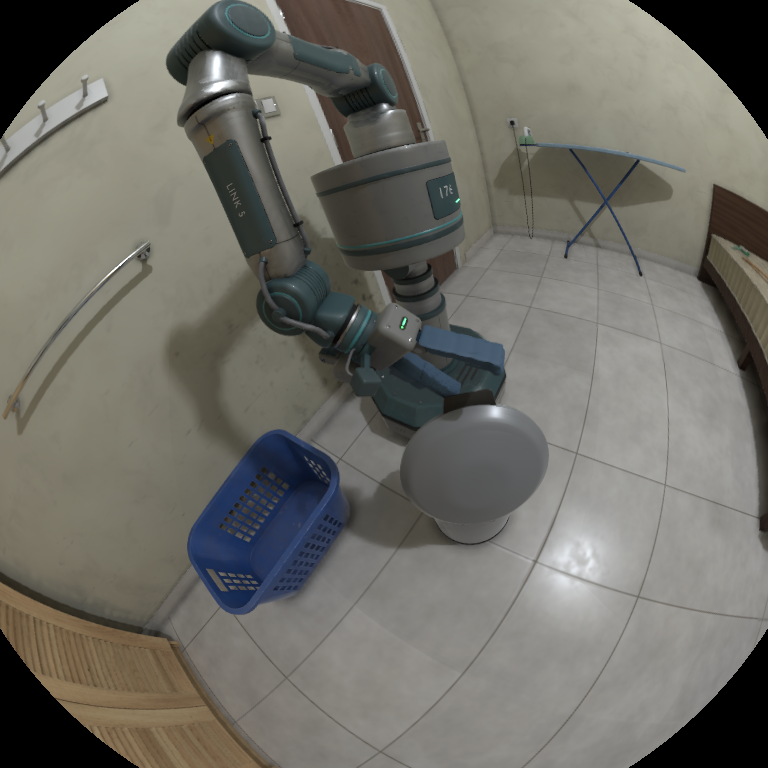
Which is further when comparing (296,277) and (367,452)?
(367,452)

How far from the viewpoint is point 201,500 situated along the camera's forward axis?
31.27 inches

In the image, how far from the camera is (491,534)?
2.069 ft

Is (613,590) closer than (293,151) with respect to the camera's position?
Yes

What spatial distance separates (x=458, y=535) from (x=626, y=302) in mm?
1635

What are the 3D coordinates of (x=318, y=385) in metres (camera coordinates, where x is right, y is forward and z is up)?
(-0.275, 1.130, -0.006)

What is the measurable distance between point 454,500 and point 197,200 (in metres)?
0.96

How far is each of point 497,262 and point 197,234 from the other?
189.0cm

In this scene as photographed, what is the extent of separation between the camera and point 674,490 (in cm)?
51.3

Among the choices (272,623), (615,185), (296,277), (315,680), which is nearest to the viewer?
(296,277)

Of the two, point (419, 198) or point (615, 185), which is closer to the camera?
point (419, 198)

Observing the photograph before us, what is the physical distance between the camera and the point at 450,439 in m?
0.37

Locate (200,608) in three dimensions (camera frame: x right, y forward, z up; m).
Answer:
(-0.773, 0.690, -0.945)

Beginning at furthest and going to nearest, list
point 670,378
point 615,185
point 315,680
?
point 615,185 → point 670,378 → point 315,680

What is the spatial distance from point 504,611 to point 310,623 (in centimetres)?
60.4

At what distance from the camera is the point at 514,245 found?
6.323 feet

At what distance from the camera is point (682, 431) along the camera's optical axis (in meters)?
0.61

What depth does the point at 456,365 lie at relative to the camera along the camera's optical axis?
0.94 meters

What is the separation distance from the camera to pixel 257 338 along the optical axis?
0.85 metres

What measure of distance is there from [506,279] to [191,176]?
1754 millimetres

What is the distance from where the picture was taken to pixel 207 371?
2.409 ft

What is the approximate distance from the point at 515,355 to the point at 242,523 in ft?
4.37

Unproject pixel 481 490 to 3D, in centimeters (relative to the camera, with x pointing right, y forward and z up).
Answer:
(14.9, 37.9, -16.2)
